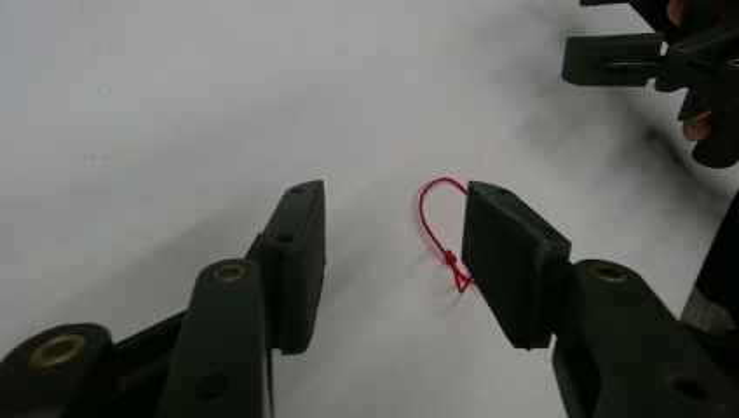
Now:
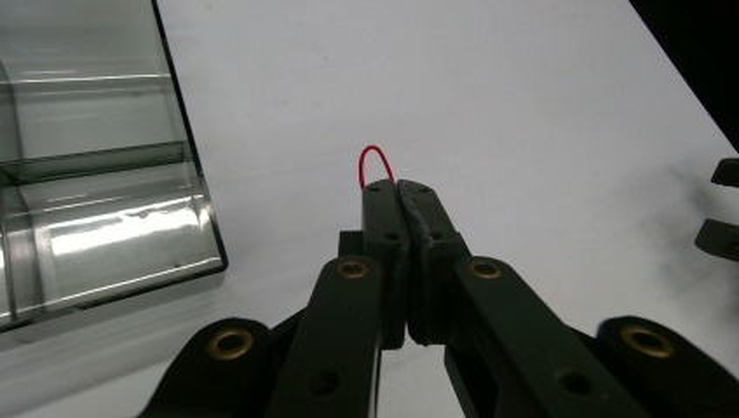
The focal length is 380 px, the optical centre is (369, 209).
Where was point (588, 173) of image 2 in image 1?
[413, 19]
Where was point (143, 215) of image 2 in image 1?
out of view
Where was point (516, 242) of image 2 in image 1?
[299, 125]
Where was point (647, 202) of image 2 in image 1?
[501, 47]
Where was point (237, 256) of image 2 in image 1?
out of view
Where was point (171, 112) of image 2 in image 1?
out of view
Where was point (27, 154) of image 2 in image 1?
out of view
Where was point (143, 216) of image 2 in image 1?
out of view
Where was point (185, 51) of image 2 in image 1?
out of view
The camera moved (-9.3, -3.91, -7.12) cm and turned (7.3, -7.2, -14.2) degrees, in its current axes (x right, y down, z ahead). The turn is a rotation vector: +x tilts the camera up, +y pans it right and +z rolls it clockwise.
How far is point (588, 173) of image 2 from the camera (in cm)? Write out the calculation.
Same point in image 1: (413, 19)
Lens distortion: small
With the camera's turn undone = (413, 19) rotated by (-7.3, 7.2, 14.2) degrees = (497, 93)
Shift in x = 497 - 588 = -91 px
Pixels from centre = 497 - 369 = 128 px
Depth = (focal length * move right - pixels from centre * move ahead) / shift = (380 * (-9.3) - 128 * (-7.12)) / (-91) = (-3534 - (-911.36)) / (-91) = -2622.64 / (-91) = 28.8 cm
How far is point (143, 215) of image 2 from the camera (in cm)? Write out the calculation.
Same point in image 1: out of view, so can't triangulate
Depth: about 16.2 cm
